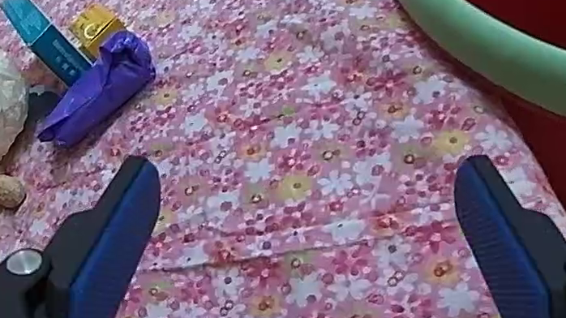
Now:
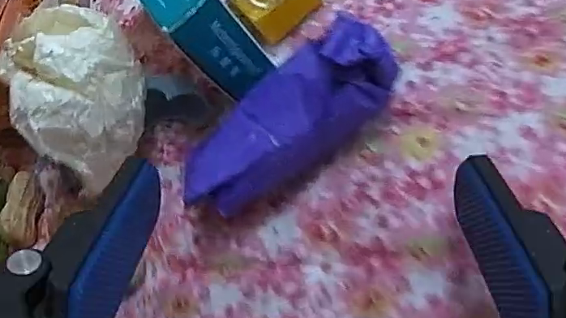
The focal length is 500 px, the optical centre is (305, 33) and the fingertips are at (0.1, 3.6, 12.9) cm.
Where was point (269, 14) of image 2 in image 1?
[93, 41]
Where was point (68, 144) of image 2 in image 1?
out of view
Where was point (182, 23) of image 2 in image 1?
[37, 42]
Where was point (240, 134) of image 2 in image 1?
[67, 100]
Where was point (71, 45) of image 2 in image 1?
out of view
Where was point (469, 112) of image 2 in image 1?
[193, 76]
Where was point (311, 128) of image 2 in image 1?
[102, 90]
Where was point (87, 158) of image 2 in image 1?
out of view
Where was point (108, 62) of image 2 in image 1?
[4, 74]
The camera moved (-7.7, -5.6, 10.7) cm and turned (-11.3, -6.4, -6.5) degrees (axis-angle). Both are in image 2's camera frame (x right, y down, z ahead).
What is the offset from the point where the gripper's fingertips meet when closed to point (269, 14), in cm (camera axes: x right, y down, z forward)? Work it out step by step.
Match in image 1: (93, 41)
Lens distortion: too large to triangulate
Estimated depth ≈ 17.8 cm
Right of the camera = (x − centre x) × depth / focal length = (269 − 305) × 17.8 / 500 = -1.3 cm
Down from the camera = (y − centre y) × depth / focal length = (14 − 33) × 17.8 / 500 = -0.7 cm
From the fingertips = (right, down, depth) − fingertips = (-1.3, -0.7, 17.8) − (0.1, 3.6, 12.9) = (-1.4, -4.3, 4.9) cm
Between the fingers? no
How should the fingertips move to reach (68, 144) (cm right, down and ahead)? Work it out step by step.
Match in image 1: out of view, so can't triangulate
Estimated depth ≈ 14.4 cm
Right of the camera ≈ -7.6 cm
Down from the camera ≈ 3.5 cm
From the fingertips = (right, down, depth) − fingertips = (-7.6, 3.5, 14.4) − (0.1, 3.6, 12.9) = (-7.7, -0.1, 1.5) cm
Between the fingers? no
